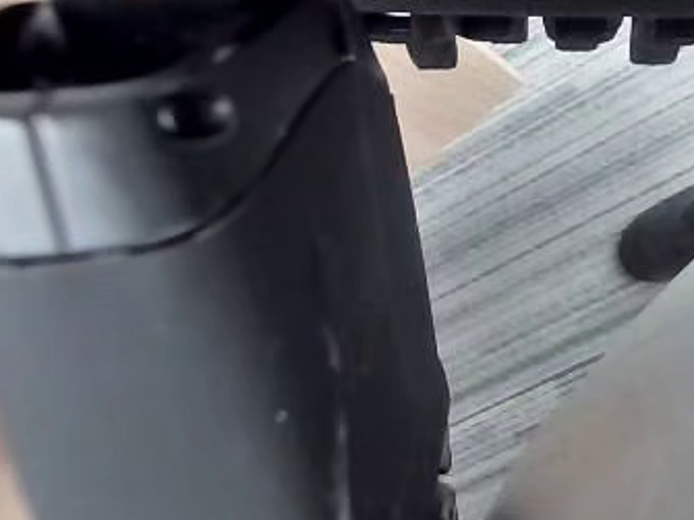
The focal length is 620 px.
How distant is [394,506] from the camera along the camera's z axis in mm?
74

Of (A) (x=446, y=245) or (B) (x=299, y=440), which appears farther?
(A) (x=446, y=245)

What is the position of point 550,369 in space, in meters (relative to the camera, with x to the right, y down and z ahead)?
(0.195, 0.108, 0.595)

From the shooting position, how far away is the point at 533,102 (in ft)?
1.94

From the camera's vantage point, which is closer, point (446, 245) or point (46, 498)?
point (46, 498)

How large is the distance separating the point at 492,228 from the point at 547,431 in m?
0.52

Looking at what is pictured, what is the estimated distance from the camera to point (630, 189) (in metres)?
0.55

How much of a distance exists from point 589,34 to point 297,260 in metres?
0.07

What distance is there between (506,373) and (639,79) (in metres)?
0.32

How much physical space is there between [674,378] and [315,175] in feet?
0.22

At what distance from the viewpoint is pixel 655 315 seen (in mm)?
149

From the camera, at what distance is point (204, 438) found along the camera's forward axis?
57mm

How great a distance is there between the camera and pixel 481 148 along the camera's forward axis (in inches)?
24.52

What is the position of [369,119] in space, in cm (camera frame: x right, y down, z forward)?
(0.2, -1.5, 6.7)

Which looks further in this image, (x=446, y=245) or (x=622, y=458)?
(x=446, y=245)

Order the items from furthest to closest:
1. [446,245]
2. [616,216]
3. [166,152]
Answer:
[446,245] > [616,216] > [166,152]

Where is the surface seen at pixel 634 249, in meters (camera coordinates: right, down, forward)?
(0.263, -0.006, 0.541)

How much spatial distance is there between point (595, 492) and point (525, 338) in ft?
1.81

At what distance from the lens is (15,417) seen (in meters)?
0.06

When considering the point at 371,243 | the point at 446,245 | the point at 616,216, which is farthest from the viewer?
the point at 446,245

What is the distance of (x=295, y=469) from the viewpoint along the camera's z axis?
0.195ft

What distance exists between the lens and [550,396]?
59.5 centimetres
